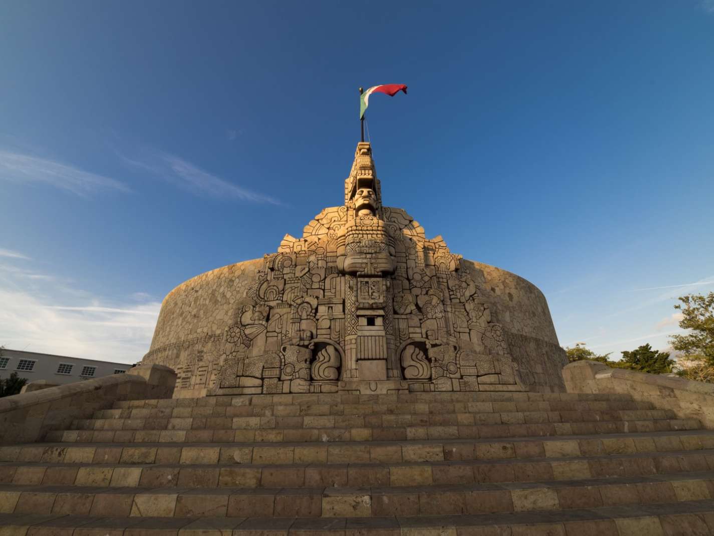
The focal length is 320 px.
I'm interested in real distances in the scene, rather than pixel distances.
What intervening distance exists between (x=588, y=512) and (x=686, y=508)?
106 cm

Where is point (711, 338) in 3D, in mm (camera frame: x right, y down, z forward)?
(27870, 5559, 24627)

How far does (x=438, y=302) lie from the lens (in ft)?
34.3

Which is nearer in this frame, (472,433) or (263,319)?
(472,433)

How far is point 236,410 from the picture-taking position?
6.74 metres

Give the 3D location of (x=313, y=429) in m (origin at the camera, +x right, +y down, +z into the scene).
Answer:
(-0.74, 2.75, 5.39)

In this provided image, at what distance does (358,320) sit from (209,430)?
4981mm

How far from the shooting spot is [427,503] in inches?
133

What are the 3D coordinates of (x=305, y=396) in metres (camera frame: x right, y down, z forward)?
(-1.24, 3.14, 7.75)

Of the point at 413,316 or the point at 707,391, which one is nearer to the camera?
the point at 707,391

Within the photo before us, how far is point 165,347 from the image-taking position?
80.0 ft

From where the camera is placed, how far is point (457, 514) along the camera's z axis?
3.28 metres

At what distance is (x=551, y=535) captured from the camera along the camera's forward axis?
2868 mm

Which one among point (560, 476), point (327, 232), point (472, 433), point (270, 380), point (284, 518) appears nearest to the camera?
point (284, 518)

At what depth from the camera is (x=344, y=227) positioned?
1141 centimetres

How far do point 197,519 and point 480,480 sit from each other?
3.21m

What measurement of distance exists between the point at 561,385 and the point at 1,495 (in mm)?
28175

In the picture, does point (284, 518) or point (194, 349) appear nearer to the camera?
point (284, 518)

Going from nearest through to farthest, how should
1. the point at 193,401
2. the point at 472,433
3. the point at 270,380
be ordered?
the point at 472,433 < the point at 193,401 < the point at 270,380

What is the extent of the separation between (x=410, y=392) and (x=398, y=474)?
5.06m

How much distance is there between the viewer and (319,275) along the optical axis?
10750 mm

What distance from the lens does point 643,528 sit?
299cm

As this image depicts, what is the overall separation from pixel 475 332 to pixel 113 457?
940 cm
